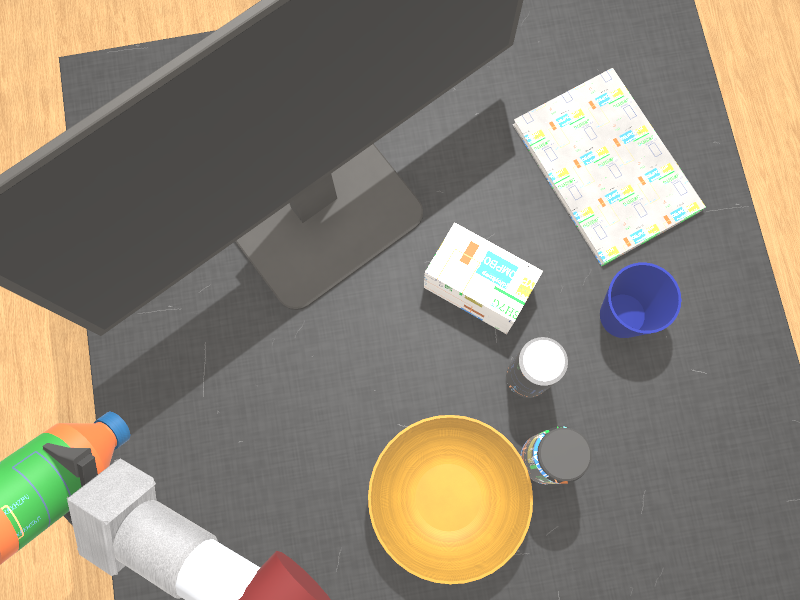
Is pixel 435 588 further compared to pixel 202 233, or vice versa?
pixel 435 588

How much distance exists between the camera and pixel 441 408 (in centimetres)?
103.6

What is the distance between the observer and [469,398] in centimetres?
103.8

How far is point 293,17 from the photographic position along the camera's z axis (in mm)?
652

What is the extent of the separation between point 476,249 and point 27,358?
1.22 metres

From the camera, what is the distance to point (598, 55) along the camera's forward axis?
113.7 cm

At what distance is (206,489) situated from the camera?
1.02 metres

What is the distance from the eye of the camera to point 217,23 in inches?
78.03

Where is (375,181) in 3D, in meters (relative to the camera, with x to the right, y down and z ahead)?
(-0.032, -0.153, 1.091)

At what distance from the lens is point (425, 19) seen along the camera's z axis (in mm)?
800

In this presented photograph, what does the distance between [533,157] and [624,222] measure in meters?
0.14

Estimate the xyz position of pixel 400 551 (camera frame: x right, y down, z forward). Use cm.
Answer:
(0.1, 28.6, 96.1)

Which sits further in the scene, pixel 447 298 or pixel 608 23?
pixel 608 23

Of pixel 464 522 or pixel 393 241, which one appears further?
pixel 393 241

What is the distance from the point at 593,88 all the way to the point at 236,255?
51.4 centimetres

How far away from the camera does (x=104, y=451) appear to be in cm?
68.7

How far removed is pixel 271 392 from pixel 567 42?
610mm
